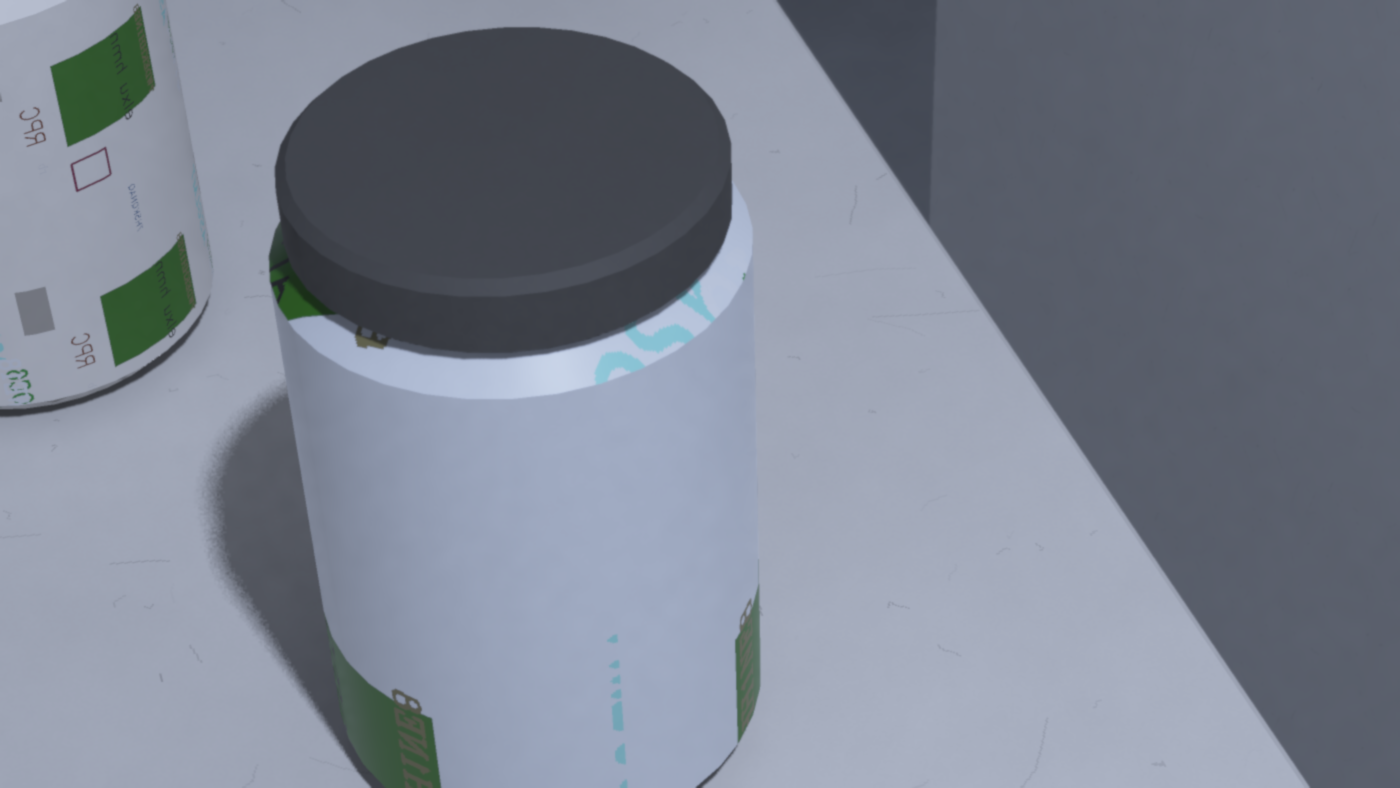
Input: Am I right that the surface at x=581, y=732 is closer to the camera than the surface at x=182, y=29, or not?
(A) No
(B) Yes
Output: B
Input: Say the depth of the surface at x=656, y=199.
(A) 24.3 cm
(B) 43.6 cm
Output: B
Input: Depth of the jar located at x=525, y=410 from the viewer?
(A) 85.2 cm
(B) 43.2 cm
(C) 60.7 cm
(D) 30.8 cm
Output: B
Input: If I'm looking through this camera, how far away is the surface at x=452, y=675?
(A) 47.4 cm
(B) 31.0 cm
(C) 20.2 cm
(D) 13.2 cm
Output: A
Input: What is the distance between the camera and the surface at x=369, y=680?
(A) 119.3 cm
(B) 186.2 cm
(C) 76.5 cm
(D) 49.0 cm
Output: D
Input: Compared to the surface at x=358, y=205, how much farther from the lens is the surface at x=153, y=278?
(A) 23.2 cm
(B) 15.9 cm
Output: B
Input: I need the actual distance from the surface at x=369, y=680 to the surface at x=182, y=29, not the on-screen one.
(A) 28.5 cm
(B) 8.0 cm
(C) 15.1 cm
Output: A
